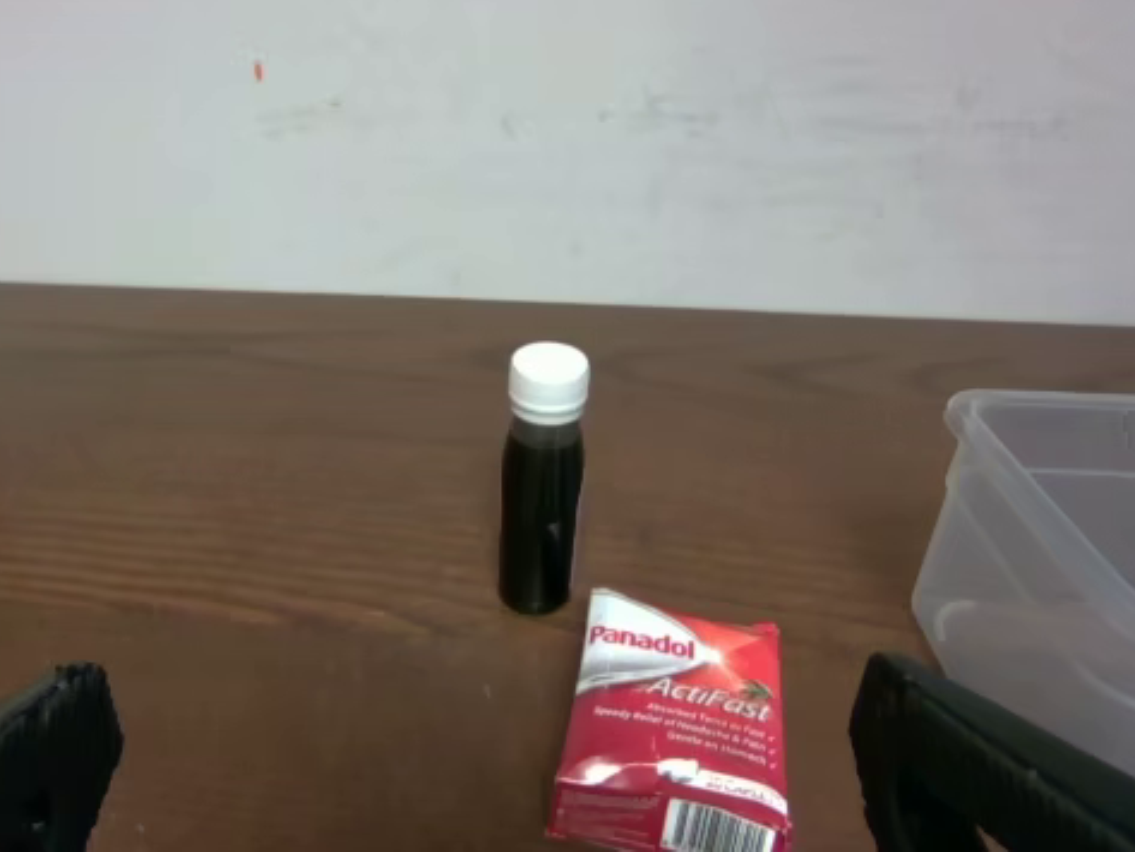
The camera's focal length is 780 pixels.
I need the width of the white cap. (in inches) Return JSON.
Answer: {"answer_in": 1}
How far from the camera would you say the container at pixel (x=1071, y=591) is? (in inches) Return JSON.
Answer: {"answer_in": 9}
